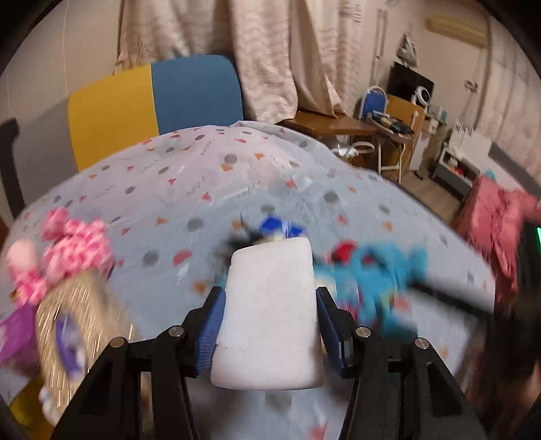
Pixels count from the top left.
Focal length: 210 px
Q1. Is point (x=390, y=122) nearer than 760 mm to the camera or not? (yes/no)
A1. no

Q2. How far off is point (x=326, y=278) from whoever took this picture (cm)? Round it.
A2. 22 cm

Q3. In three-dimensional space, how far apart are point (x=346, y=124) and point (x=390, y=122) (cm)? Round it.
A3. 66 cm

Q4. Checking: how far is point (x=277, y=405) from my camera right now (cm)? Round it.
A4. 17 cm

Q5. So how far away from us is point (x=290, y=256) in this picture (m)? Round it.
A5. 0.13 m

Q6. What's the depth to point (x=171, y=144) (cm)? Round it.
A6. 55 cm

